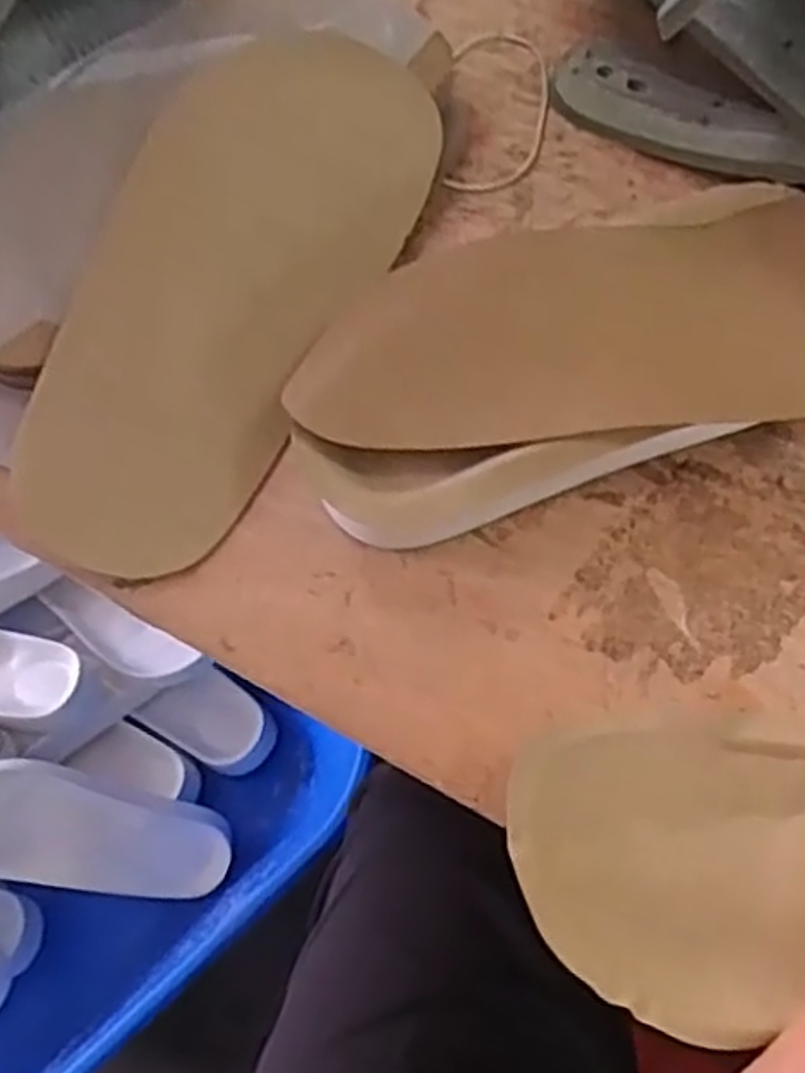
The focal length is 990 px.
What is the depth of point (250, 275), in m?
0.399
